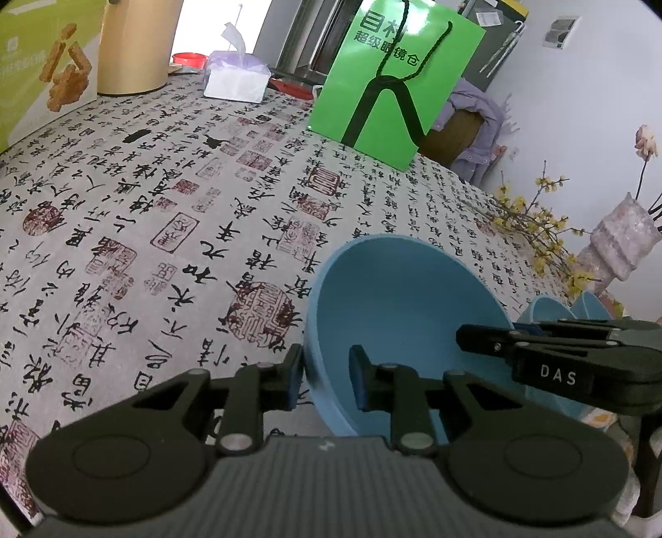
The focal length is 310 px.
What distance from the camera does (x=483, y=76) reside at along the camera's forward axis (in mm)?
2273

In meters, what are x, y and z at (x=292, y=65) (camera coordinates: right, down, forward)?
(-0.464, -2.781, 3.399)

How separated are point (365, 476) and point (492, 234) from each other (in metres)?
0.522

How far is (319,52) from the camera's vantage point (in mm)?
3814

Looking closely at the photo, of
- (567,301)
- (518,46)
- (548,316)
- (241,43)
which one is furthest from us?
(518,46)

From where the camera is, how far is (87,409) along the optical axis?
0.129m

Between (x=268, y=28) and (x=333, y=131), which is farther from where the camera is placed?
(x=268, y=28)

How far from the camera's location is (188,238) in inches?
9.44

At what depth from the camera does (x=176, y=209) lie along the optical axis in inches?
10.04

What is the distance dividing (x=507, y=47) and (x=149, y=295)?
337.9 cm

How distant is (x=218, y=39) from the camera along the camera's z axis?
2.076 metres

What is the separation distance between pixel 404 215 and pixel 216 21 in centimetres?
292.5

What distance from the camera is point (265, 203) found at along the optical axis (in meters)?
0.305

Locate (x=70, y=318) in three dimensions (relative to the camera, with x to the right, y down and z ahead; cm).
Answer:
(-17.5, 2.9, 15.6)

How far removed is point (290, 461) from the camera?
0.173 ft

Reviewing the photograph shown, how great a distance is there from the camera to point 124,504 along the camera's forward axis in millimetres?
33

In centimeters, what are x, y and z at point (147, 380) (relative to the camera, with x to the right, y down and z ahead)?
(-11.0, 6.4, 15.8)

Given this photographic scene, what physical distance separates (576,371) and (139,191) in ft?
1.155

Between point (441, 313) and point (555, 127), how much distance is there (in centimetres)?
185.0

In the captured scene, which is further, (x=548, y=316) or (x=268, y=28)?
(x=268, y=28)

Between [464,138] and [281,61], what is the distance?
3066 mm

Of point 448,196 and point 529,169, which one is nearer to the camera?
point 448,196

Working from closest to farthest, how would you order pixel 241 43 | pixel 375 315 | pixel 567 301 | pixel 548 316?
pixel 375 315
pixel 548 316
pixel 241 43
pixel 567 301
